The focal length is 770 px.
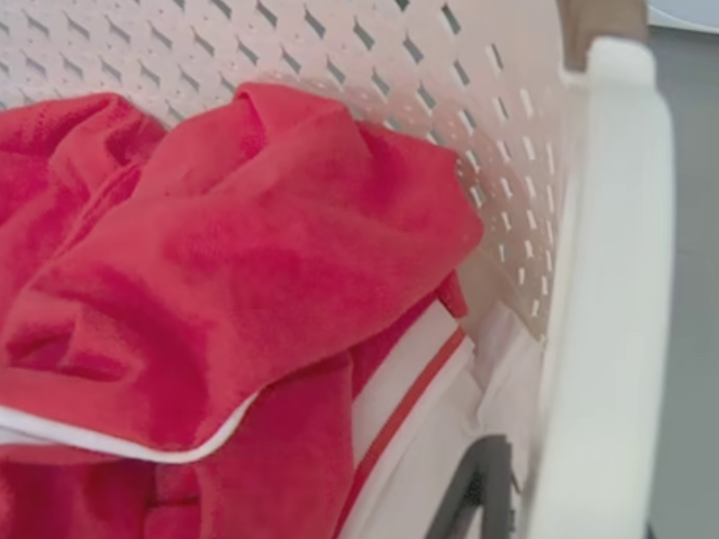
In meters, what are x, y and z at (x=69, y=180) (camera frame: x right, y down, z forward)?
(-0.075, -0.022, 0.231)

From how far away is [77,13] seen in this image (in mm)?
226

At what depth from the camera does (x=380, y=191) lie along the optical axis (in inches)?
7.39

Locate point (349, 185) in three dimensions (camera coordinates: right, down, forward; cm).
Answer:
(-0.1, -1.9, 18.2)

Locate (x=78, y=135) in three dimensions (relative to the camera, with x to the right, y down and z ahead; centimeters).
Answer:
(-7.3, -3.5, 23.4)

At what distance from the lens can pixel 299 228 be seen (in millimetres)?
166

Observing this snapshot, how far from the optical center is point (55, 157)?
0.776ft

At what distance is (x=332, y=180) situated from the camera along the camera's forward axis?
180mm

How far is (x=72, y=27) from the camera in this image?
0.230m

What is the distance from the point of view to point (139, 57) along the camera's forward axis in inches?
9.03

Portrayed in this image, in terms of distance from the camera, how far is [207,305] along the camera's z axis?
0.159 m

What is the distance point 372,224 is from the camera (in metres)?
0.175
